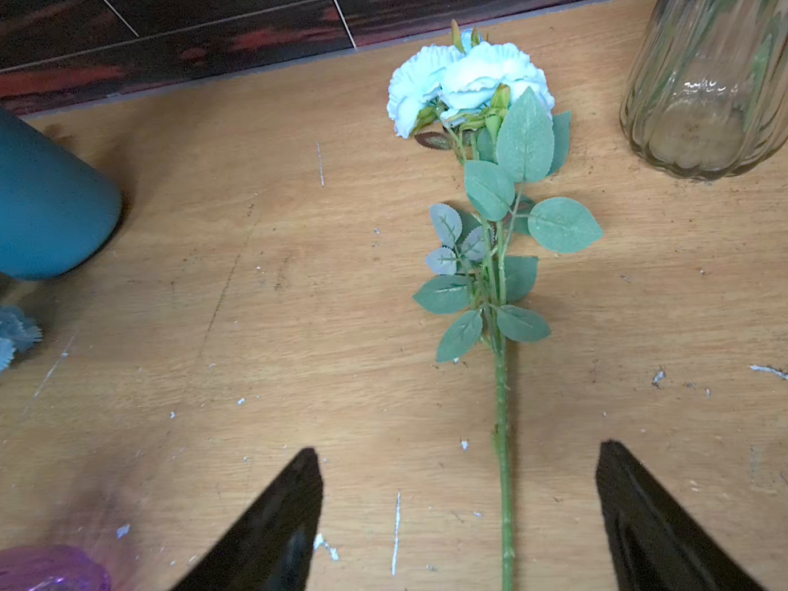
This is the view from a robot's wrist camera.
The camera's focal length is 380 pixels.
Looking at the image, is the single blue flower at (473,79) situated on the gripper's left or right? right
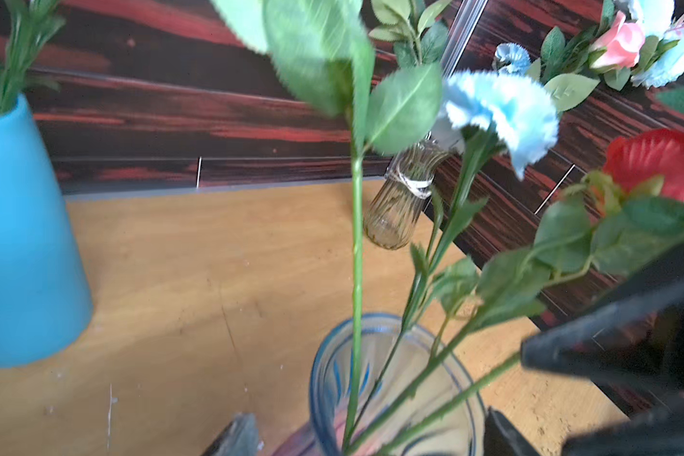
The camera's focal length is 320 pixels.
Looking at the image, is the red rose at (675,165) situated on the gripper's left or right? right
